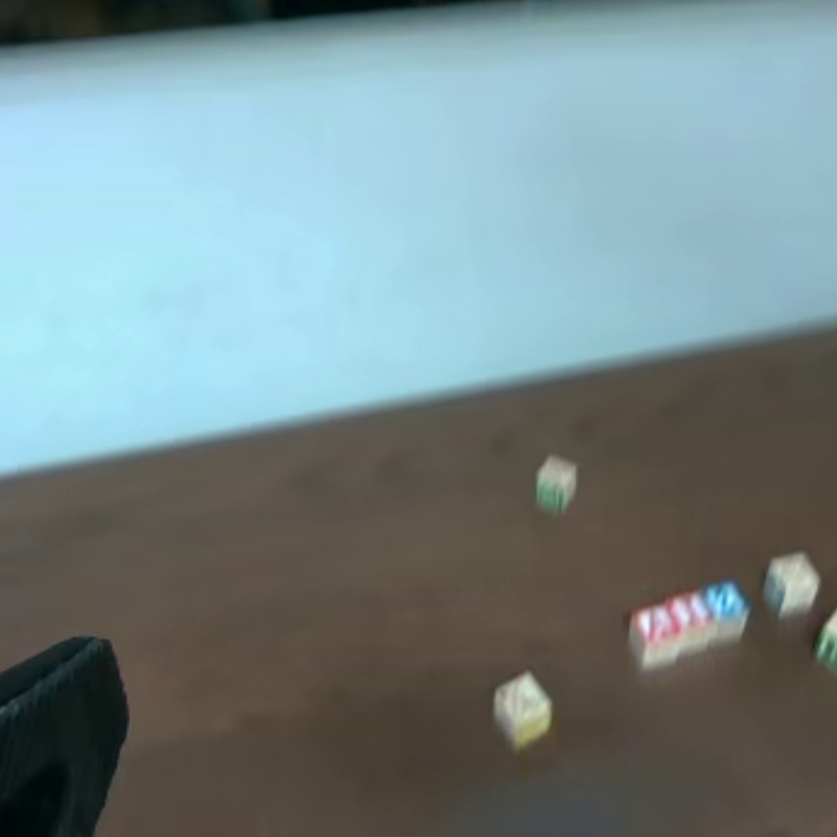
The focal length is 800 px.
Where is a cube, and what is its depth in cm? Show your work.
Location: (520, 694)
Opposite edges: (507, 685), (539, 737)
Apparent size = sqrt((539 - 507)^2 + (737 - 685)^2) = 61 px
Physical size ≈ 4.2 cm
Distance = focal length * physical size / apparent size = 800 * 4.2 / 61 = 55.1 cm
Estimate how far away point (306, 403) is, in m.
0.905
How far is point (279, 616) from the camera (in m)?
0.669
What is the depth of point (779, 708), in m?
0.590
